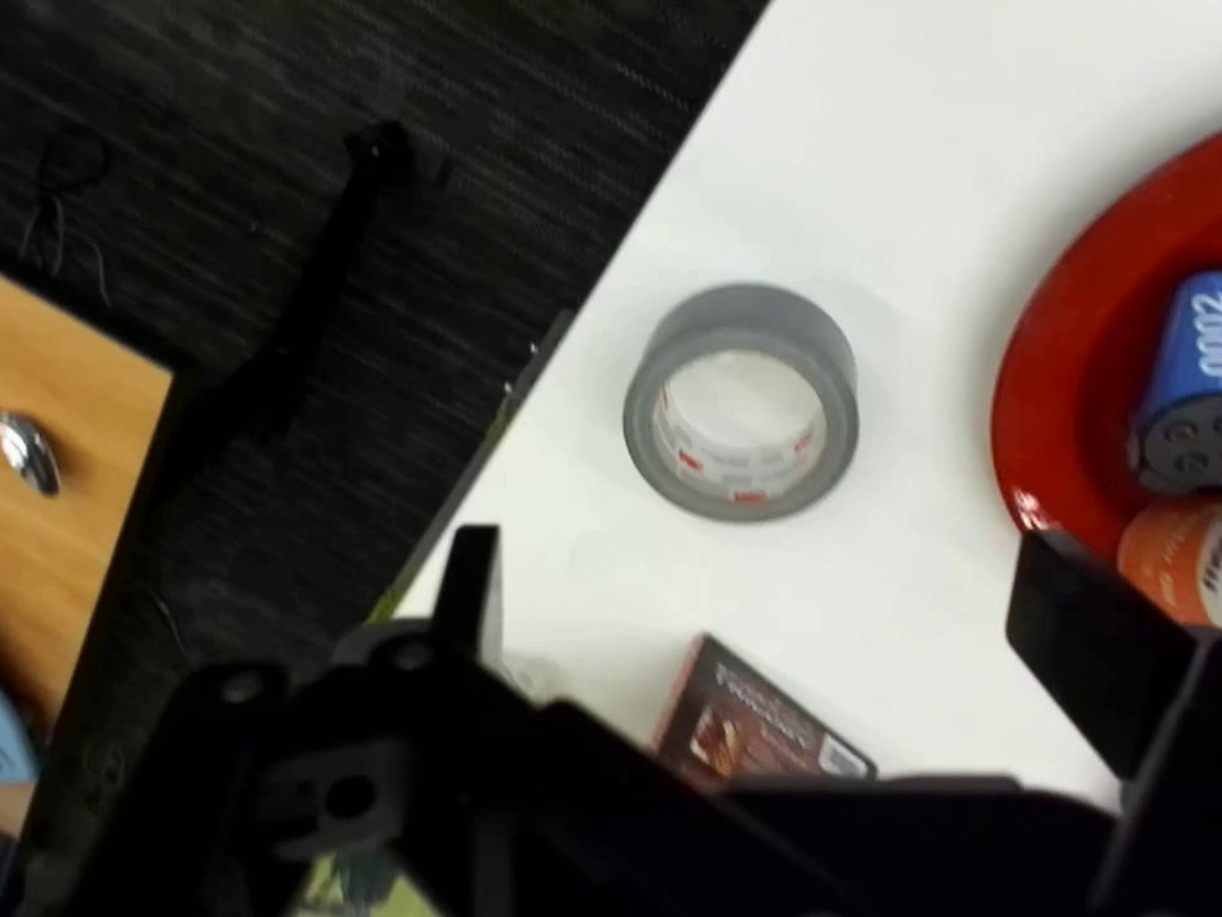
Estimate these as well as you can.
The width across the tape works out to 9.9 cm.
